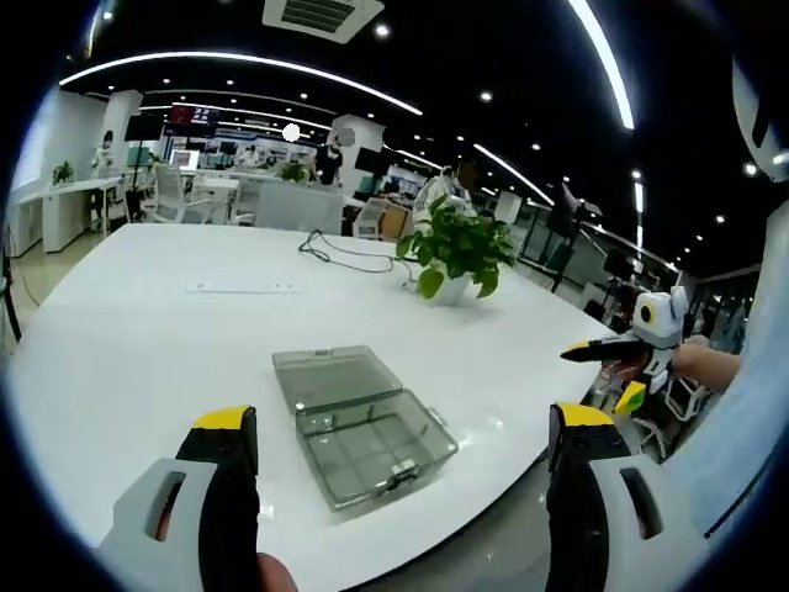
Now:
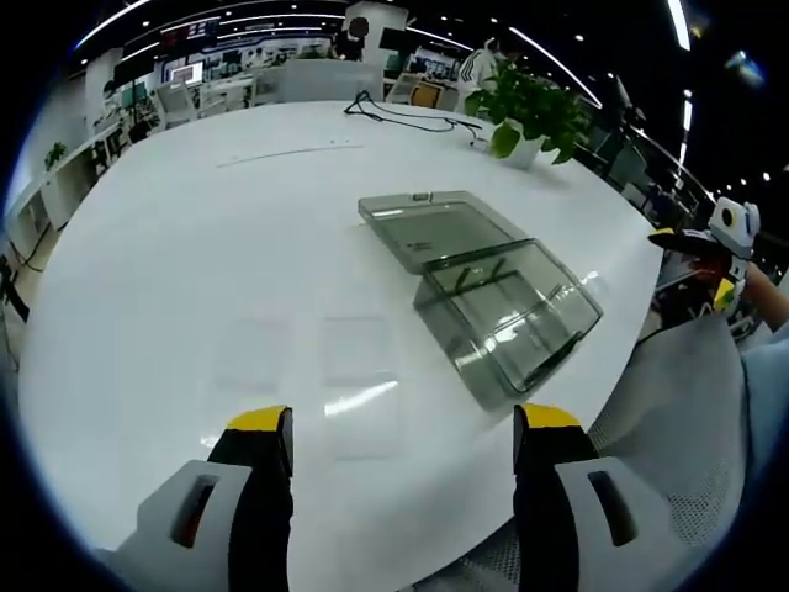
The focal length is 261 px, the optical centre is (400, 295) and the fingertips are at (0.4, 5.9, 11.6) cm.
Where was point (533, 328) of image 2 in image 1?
[395, 459]
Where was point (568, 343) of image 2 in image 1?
[404, 473]
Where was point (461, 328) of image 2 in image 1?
[314, 460]
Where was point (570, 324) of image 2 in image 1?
[434, 454]
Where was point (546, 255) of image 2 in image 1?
[415, 402]
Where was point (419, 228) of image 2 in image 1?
[312, 379]
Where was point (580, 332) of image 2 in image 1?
[419, 465]
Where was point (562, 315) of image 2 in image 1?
[429, 447]
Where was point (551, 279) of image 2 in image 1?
[420, 420]
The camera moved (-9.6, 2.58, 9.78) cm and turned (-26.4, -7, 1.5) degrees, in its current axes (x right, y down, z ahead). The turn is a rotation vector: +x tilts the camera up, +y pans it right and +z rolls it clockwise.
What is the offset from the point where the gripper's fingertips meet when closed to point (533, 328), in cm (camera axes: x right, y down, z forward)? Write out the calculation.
In image 1: (395, 459)
Lens distortion: too large to triangulate
Estimated depth ≈ 23.5 cm
Right of the camera ≈ 13.2 cm
Down from the camera ≈ 3.4 cm
From the fingertips = (right, down, depth) - fingertips = (13.2, 3.4, 23.5) - (0.4, 5.9, 11.6) = (12.8, -2.5, 11.9) cm
Between the fingers? no
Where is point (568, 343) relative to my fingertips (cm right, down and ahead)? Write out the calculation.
In image 1: (404, 473)
Lens distortion: too large to triangulate
Estimated depth ≈ 17.2 cm
Right of the camera ≈ 13.2 cm
Down from the camera ≈ 3.8 cm
From the fingertips = (right, down, depth) - fingertips = (13.2, 3.8, 17.2) - (0.4, 5.9, 11.6) = (12.8, -2.1, 5.6) cm
Between the fingers? no
